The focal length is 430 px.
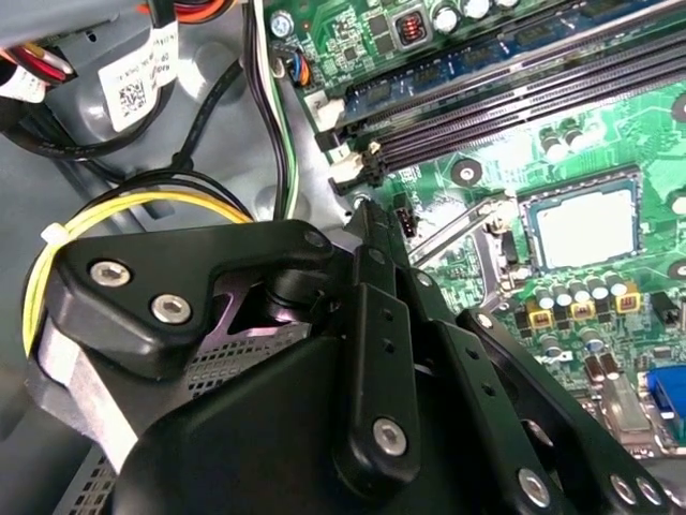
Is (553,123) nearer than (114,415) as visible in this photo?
No

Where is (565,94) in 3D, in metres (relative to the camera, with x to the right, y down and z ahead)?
(0.074, -0.053, 0.139)

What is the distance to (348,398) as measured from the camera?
68 mm

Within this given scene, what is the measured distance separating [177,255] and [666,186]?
0.570 ft

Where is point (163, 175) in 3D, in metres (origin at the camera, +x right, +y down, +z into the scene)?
(-0.055, -0.025, 0.130)

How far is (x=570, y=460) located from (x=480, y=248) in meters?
0.110

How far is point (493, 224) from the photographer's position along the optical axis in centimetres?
17.5

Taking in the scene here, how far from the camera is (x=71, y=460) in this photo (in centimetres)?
15.0

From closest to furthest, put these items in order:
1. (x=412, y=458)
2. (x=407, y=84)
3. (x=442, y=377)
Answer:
(x=412, y=458) < (x=442, y=377) < (x=407, y=84)

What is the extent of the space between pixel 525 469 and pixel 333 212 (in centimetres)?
14.3

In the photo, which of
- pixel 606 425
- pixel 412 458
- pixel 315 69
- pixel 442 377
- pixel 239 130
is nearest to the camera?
pixel 412 458

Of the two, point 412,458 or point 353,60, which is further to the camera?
point 353,60

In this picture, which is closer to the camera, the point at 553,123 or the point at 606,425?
the point at 553,123

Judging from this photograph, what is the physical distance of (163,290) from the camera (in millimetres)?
74

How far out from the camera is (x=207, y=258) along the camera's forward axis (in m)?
0.087

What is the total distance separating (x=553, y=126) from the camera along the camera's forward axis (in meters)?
0.150

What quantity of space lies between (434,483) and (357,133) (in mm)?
113

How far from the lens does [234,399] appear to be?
0.212 ft

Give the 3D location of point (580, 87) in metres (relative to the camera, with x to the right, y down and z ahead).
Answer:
(0.078, -0.055, 0.137)

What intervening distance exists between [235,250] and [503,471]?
6.7 cm

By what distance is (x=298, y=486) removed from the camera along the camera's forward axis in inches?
2.25

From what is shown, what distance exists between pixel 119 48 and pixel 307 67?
0.079m

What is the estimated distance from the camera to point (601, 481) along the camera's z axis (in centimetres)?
7.8
